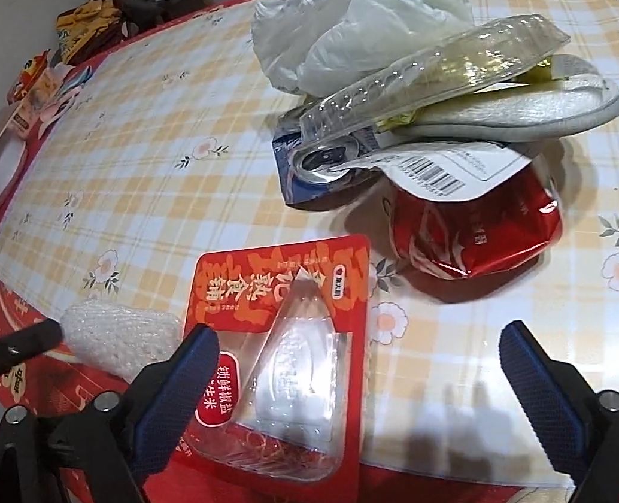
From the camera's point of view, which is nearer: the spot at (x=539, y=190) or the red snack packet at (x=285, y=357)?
Should be the spot at (x=539, y=190).

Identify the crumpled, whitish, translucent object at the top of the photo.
It is a crumpled plastic bag.

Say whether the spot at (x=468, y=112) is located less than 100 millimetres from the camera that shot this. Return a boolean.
False

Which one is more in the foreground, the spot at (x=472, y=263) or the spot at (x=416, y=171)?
Closer: the spot at (x=416, y=171)

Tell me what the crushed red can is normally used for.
It is normally used to hold a drink.

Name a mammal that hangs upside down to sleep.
A bat hangs upside down to sleep.

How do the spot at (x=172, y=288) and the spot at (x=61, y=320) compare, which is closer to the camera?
The spot at (x=61, y=320) is nearer the lens.

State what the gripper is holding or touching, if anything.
The gripper doesn't appear to be holding anything, as its jaws are open.

